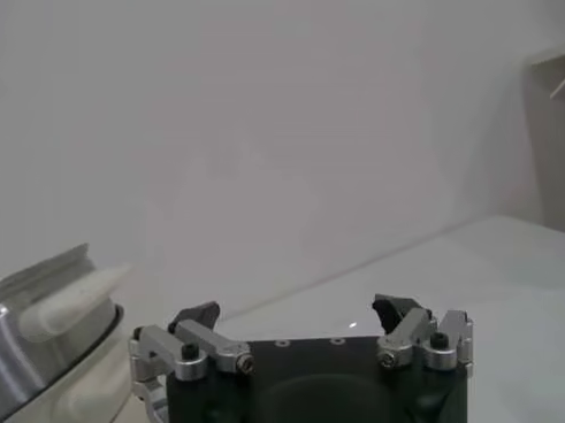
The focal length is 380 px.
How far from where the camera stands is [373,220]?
24.00 inches

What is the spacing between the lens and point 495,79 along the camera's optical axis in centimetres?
55.8

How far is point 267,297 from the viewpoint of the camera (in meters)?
0.643

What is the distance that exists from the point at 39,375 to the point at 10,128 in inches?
18.61

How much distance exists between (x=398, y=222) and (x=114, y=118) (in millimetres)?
471

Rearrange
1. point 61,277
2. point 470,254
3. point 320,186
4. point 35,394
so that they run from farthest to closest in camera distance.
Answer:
point 320,186 → point 470,254 → point 61,277 → point 35,394

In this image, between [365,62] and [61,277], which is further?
[365,62]

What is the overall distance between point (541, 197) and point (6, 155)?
848 millimetres

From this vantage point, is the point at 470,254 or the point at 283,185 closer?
the point at 470,254

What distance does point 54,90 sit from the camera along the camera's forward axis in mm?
562

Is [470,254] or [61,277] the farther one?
[470,254]

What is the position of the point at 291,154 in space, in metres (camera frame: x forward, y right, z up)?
(0.589, 0.014, 0.088)

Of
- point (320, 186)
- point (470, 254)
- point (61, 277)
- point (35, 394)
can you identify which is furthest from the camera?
point (320, 186)

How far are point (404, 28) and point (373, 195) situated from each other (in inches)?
9.63

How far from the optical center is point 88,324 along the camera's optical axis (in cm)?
29.8

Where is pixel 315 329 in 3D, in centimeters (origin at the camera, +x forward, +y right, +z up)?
(48.8, 4.3, -15.3)

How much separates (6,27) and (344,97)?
50.3 cm

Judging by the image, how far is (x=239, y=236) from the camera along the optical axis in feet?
2.025

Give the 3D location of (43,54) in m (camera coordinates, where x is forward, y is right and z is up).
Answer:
(0.551, -0.352, 0.230)

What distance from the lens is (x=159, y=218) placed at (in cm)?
61.7

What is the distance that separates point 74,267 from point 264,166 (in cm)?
33.5

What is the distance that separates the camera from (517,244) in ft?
1.591

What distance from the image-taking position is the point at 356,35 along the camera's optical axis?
54.4 centimetres
